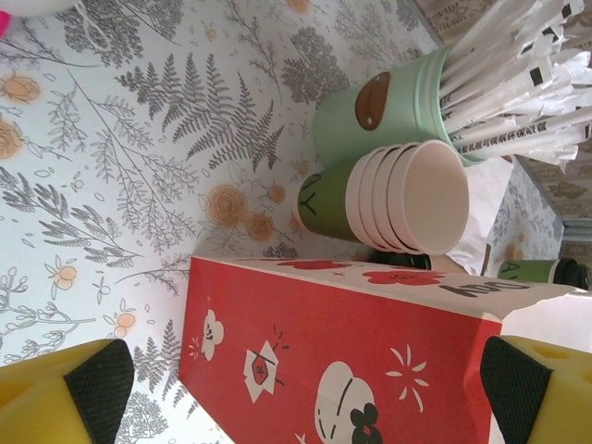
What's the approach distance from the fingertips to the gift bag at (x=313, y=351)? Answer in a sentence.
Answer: Only counting the approach direction, the gift bag at (x=313, y=351) is forward of the fingertip plane by 64 millimetres.
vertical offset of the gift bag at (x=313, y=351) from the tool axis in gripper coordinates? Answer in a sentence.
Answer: The up/down offset of the gift bag at (x=313, y=351) from the tool axis, in the end effector's frame, is 64 millimetres down.
